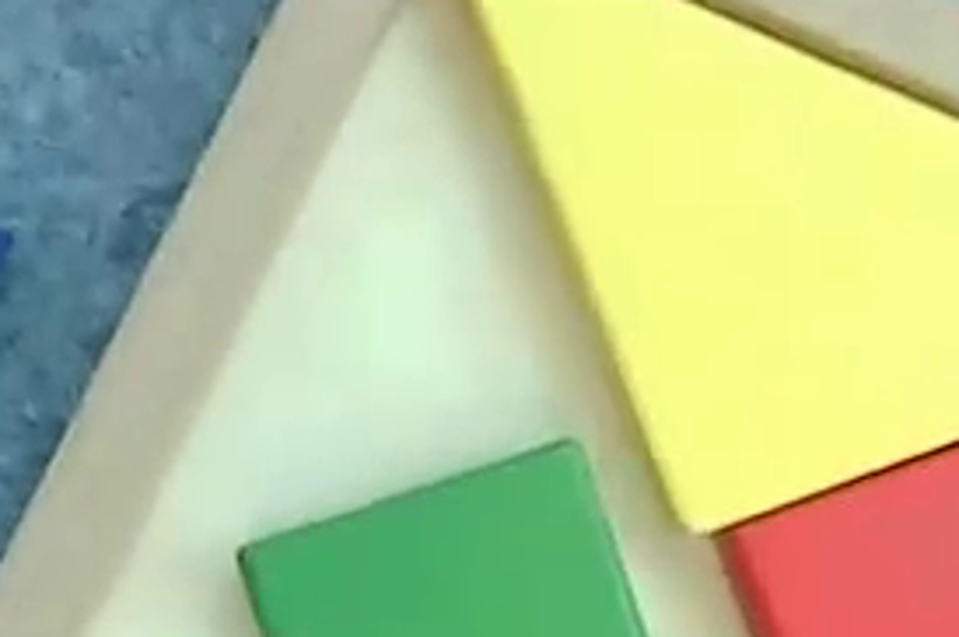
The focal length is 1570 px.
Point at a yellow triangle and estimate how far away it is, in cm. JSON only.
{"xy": [841, 281], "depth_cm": 15.7}
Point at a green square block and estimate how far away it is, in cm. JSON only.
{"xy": [477, 593], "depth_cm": 15.3}
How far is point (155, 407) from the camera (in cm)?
15.9
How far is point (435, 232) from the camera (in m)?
0.164
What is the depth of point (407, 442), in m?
0.161
